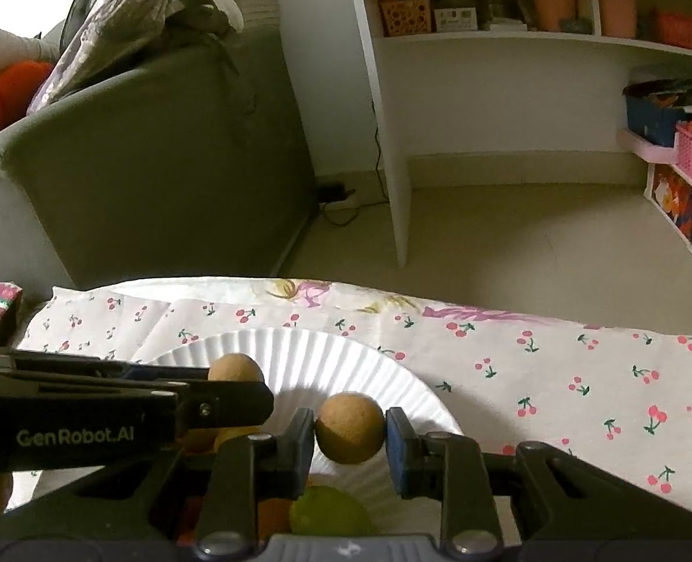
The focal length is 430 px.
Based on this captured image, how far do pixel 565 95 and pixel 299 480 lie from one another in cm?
117.7

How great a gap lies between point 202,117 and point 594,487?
26.32 inches

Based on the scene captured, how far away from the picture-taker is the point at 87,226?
402 mm

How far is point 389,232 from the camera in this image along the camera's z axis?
3.332 feet

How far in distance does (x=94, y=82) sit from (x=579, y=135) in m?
1.129

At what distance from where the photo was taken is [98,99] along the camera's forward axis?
0.405 metres

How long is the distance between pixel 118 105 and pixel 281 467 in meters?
0.504

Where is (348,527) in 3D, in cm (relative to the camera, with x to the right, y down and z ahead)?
(0.1, 8.2, 12.7)

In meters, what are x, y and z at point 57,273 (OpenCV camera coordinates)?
(-0.308, -0.015, 0.383)

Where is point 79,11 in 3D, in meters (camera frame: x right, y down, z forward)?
(-0.563, -0.594, 0.646)

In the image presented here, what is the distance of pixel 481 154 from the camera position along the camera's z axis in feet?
3.589

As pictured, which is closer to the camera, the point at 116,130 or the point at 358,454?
the point at 358,454

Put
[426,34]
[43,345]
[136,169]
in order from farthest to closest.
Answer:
1. [426,34]
2. [136,169]
3. [43,345]

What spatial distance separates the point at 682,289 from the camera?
0.685m

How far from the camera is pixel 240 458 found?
0.081 m

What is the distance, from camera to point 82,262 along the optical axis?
1.302ft

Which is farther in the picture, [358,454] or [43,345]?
[43,345]

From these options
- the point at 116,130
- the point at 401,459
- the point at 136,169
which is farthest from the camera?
the point at 136,169

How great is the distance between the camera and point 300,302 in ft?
1.003

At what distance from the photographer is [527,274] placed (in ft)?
2.666

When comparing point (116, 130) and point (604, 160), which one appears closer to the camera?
point (116, 130)

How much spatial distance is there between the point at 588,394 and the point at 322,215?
992 mm

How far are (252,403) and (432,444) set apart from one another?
3.08 inches
